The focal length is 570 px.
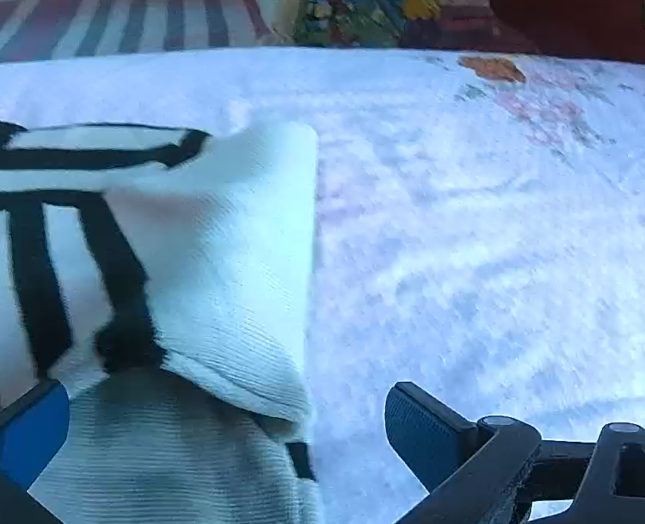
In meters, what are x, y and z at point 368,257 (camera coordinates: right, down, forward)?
(0.023, -0.002, 0.281)

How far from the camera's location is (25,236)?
245 mm

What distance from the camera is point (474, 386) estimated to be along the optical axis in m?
0.23

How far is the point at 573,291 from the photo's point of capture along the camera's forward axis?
27.3 centimetres

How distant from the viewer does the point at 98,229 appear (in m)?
0.25

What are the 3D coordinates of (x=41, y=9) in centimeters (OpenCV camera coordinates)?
(-77.4, -72.7, 136.9)

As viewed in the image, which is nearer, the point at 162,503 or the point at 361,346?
the point at 162,503

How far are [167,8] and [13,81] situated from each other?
111.0cm

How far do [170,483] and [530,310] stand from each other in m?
0.18

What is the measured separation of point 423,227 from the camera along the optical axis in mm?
301

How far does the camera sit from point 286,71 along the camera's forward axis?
1.441ft

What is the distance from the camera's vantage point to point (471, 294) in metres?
0.27

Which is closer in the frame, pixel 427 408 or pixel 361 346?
pixel 427 408

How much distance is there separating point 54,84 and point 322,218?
0.851 feet

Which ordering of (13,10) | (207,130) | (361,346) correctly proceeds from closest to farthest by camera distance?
(361,346) → (207,130) → (13,10)

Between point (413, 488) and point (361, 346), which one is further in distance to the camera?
point (361, 346)

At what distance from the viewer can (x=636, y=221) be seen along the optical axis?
1.053 feet

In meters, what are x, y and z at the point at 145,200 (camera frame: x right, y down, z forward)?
(-0.081, -0.029, 0.255)

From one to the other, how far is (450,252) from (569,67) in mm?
341

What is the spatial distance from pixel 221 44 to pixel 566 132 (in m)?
0.95

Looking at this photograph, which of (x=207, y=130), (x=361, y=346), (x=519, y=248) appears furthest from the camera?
(x=207, y=130)

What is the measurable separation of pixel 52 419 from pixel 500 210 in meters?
0.27

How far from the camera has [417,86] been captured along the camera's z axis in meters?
0.43
